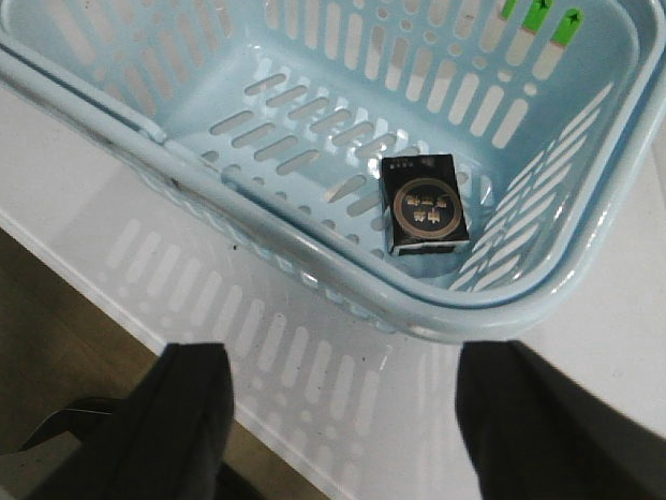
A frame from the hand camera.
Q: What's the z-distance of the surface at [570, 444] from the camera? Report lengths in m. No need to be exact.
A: 0.08 m.
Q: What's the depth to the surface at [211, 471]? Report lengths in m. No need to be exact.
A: 0.10 m.
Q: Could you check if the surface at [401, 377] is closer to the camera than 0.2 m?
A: No.
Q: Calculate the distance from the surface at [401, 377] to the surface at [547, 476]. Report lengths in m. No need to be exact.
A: 0.30 m.
